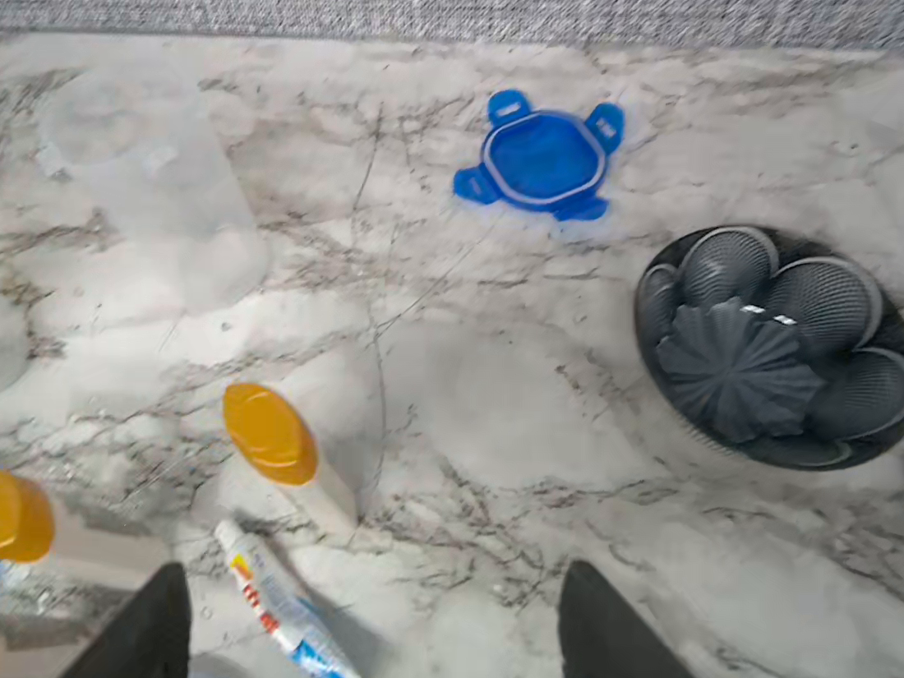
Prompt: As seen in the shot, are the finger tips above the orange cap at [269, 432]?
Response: no

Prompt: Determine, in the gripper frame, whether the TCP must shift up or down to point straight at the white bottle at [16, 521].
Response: down

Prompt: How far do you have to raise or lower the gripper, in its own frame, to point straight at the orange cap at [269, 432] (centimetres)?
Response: 4.5cm down

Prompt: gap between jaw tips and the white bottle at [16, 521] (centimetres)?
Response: roughly 16.8cm

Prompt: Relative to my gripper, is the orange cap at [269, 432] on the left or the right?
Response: left

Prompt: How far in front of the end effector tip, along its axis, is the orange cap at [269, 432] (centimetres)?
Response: roughly 9.2cm

